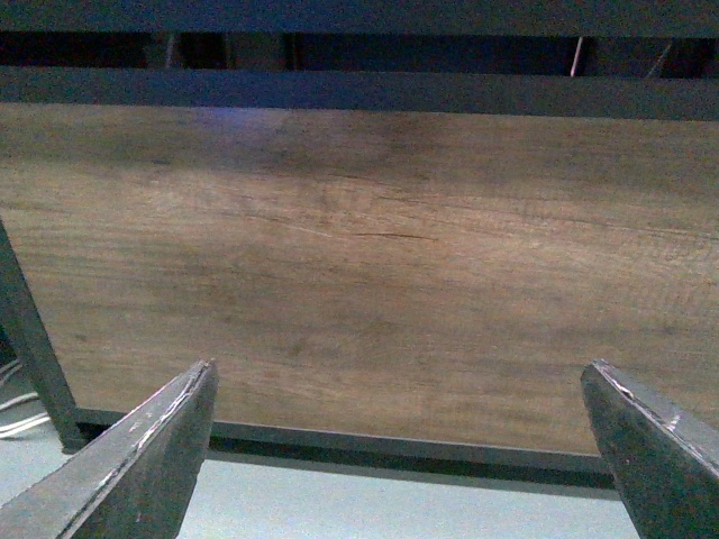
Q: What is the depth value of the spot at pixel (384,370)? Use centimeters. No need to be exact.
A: ~51 centimeters
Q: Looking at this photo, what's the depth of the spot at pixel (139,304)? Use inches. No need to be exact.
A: ~19 inches
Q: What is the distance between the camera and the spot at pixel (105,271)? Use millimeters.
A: ~474 millimeters
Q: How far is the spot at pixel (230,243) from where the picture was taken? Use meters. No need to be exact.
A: ~0.44 meters
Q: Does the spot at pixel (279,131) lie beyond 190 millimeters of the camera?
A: Yep
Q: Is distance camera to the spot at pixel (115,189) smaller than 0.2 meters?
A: Nope
